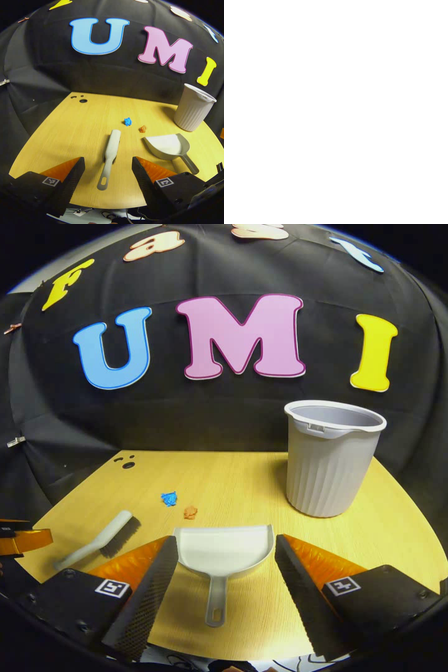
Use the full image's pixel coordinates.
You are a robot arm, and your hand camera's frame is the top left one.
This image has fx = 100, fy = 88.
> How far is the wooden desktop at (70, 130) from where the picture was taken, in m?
Approximately 0.384 m
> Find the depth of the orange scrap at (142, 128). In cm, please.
Approximately 43.0 cm
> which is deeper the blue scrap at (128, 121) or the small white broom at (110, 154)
The blue scrap
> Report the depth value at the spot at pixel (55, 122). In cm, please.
Approximately 41.4 cm
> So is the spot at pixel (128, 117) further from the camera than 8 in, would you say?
Yes
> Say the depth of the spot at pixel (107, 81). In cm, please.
Approximately 61.0 cm
